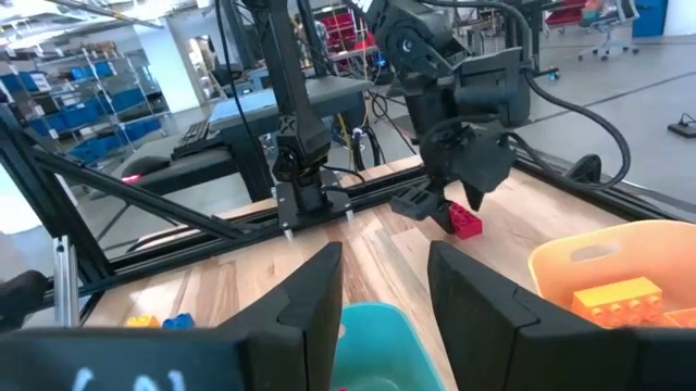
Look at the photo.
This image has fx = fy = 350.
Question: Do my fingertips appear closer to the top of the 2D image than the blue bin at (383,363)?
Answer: Yes

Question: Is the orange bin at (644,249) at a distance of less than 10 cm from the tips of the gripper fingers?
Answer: No

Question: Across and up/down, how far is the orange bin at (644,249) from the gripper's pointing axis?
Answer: Right: 24.5 cm, down: 9.5 cm

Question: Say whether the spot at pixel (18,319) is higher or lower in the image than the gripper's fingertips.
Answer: Lower

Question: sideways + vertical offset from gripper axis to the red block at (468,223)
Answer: Right: 14.4 cm, down: 14.4 cm

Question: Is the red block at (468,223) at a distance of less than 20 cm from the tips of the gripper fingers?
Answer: No

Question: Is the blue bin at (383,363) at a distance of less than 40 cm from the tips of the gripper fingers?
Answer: Yes

